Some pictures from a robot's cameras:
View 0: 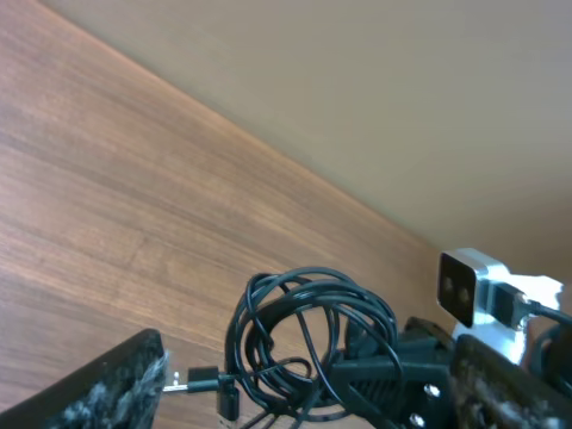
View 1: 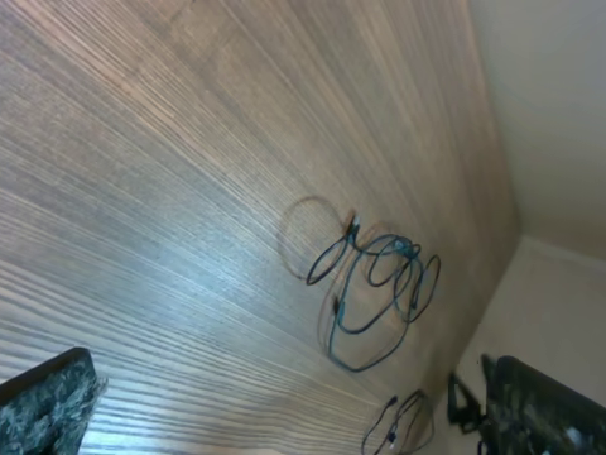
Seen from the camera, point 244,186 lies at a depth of 36 centimeters.
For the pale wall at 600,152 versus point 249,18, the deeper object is the pale wall at 600,152.
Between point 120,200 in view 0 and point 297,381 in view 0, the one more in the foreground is point 297,381 in view 0.
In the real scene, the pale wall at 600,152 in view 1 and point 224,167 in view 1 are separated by 60 centimeters, point to point.
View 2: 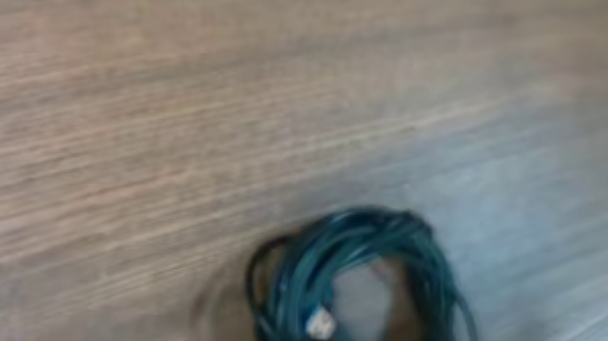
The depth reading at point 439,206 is 31 centimeters.
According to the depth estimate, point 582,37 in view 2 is 37 centimeters from the camera.
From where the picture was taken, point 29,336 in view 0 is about 35 centimeters away.
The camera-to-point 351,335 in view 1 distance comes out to 56 centimeters.
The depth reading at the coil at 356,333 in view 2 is 28 centimeters.
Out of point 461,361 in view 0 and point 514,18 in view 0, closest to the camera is point 461,361 in view 0.
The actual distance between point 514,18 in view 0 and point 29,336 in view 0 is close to 67 centimeters.
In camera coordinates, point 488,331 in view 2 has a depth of 31 centimeters.
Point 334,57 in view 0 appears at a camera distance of 58 centimeters.
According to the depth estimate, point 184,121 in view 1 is 30 centimeters from the camera.
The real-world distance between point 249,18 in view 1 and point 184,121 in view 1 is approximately 9 centimeters.
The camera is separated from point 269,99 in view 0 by 64 centimeters.
